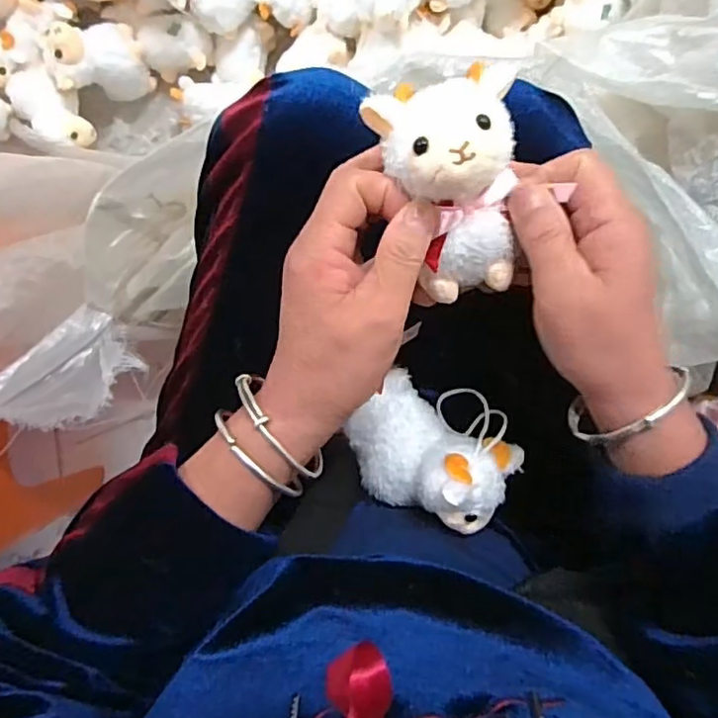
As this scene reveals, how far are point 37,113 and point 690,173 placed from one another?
70.6cm

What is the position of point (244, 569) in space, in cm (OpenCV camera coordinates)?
(-6.5, 12.0, 35.0)

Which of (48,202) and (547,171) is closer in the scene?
(547,171)

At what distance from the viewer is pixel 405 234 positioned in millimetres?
286

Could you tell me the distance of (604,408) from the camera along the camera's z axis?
304 mm

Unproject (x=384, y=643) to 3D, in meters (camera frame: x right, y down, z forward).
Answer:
(0.013, 0.141, 0.305)

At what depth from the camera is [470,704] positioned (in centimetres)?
26.4

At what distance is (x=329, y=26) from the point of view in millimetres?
681

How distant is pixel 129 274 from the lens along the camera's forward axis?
2.005 feet

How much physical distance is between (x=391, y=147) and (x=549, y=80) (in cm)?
26.3

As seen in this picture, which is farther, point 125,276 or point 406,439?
point 125,276

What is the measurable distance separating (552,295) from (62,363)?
455 mm

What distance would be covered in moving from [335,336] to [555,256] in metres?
0.109

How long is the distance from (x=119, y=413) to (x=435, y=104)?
1.405 feet

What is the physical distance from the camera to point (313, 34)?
2.266 ft

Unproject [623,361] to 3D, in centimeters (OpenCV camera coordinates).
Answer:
(12.3, 0.1, 28.6)

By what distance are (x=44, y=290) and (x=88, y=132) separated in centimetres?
25.3

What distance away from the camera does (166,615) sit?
12.70 inches

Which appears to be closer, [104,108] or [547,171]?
[547,171]

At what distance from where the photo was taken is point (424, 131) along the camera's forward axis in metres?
0.269

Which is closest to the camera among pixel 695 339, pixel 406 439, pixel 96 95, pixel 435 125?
pixel 435 125

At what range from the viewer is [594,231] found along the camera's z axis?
0.943 ft

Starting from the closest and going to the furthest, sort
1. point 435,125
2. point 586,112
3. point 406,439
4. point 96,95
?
point 435,125, point 406,439, point 586,112, point 96,95
